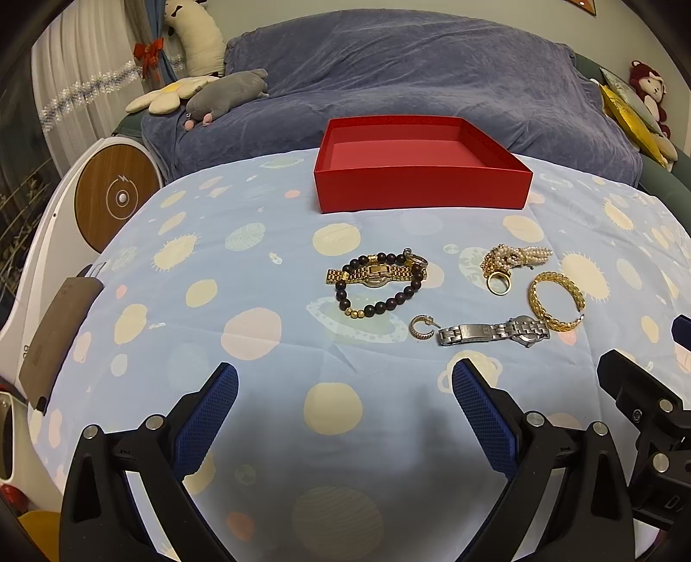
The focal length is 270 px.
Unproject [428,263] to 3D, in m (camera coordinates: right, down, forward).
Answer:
(0.066, -0.022, 0.210)

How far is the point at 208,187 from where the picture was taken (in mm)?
379

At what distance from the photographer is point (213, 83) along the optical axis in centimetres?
79.3

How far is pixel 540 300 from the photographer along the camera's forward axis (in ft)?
0.57

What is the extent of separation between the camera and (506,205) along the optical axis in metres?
0.25

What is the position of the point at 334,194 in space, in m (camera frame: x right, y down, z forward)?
(-0.013, -0.096, 0.257)

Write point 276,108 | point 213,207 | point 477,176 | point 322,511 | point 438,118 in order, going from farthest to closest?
point 276,108, point 438,118, point 213,207, point 477,176, point 322,511

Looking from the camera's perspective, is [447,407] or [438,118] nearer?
[447,407]

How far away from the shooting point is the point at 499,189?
0.24 m

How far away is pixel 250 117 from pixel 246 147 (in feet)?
0.39

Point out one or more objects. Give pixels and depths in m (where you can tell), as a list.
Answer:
- blue-grey throw (410, 74): 0.856 m
- dark bead bracelet (389, 305)
- gold ring (499, 283)
- brown case (56, 342)
- gold cuff bangle (555, 301)
- empty red box (421, 188): 0.249 m

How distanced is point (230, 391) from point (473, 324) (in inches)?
5.88

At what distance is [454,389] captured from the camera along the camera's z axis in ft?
0.36

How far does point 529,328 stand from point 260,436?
19.0 centimetres

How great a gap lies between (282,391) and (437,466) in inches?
3.98

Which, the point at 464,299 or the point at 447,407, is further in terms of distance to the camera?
the point at 464,299

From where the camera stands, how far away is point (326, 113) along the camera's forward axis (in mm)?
750

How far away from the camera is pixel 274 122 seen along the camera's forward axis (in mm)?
775
